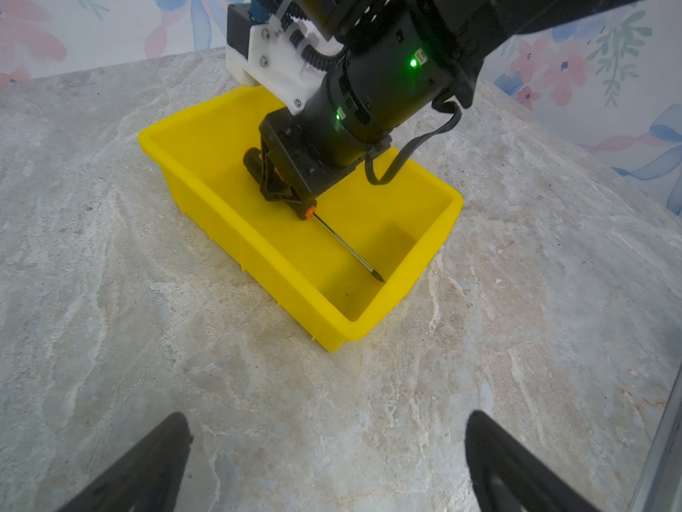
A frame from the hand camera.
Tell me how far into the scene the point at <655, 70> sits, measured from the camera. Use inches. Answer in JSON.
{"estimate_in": 18}

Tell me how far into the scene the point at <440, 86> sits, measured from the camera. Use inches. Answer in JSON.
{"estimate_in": 7}

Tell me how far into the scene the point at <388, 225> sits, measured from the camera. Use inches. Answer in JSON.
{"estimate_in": 13}

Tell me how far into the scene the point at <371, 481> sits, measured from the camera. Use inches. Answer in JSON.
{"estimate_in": 8}

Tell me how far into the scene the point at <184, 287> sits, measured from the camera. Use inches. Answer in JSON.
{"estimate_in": 10}

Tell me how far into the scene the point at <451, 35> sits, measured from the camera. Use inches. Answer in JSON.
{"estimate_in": 6}

